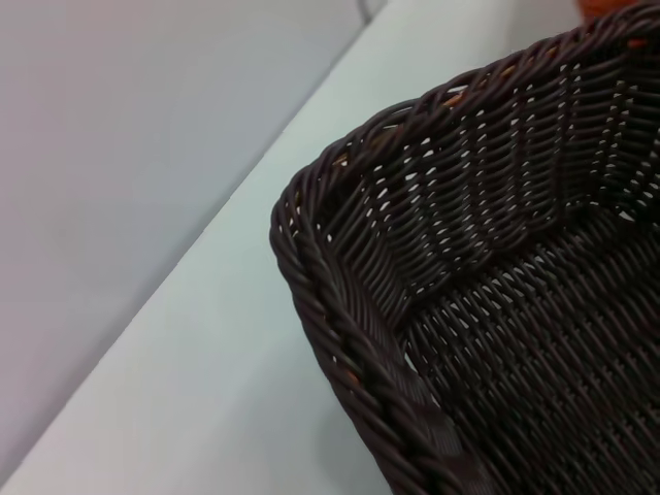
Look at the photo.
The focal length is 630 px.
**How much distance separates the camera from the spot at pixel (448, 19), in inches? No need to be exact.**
~21 in

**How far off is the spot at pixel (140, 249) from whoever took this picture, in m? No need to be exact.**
~0.44 m

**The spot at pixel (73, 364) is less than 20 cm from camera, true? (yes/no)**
no

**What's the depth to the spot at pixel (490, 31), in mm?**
~519 mm

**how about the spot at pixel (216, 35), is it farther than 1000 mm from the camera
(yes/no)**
no

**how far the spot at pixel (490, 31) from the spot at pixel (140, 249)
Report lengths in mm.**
~329 mm

